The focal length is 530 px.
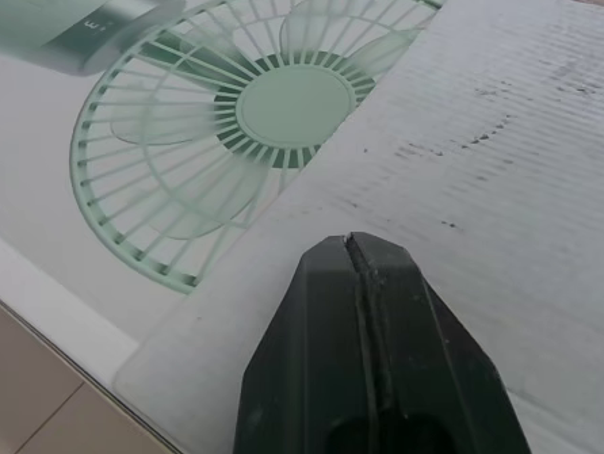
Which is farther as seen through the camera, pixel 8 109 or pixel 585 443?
pixel 8 109

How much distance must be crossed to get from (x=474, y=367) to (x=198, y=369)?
0.048 meters

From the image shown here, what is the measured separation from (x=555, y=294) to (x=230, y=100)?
0.293ft

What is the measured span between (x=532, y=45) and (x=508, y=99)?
2.2cm

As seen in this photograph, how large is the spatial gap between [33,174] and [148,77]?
39mm

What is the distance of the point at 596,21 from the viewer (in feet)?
0.460

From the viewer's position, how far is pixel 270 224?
4.40 inches

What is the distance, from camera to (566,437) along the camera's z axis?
0.268 ft

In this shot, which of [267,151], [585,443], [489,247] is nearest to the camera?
[585,443]

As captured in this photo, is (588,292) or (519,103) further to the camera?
(519,103)

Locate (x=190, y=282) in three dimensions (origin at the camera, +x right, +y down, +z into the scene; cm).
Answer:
(-2.2, 1.1, 10.6)

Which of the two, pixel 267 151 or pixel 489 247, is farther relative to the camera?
pixel 267 151

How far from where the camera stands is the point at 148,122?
0.136 m

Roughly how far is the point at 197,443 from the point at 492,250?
0.064m

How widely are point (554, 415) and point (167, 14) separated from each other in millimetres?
148

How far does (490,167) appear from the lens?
11.5cm

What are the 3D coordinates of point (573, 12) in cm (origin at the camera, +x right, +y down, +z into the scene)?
(7.5, -5.9, 14.3)

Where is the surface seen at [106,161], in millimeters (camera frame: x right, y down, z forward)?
(-47, -15, 129)

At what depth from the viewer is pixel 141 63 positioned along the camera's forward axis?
0.492ft

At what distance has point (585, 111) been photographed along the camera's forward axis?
0.122 m

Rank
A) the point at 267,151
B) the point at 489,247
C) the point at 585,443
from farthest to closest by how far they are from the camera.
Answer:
the point at 267,151 > the point at 489,247 > the point at 585,443

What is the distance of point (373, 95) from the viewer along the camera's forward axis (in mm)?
133

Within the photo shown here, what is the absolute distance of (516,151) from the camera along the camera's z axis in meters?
0.117
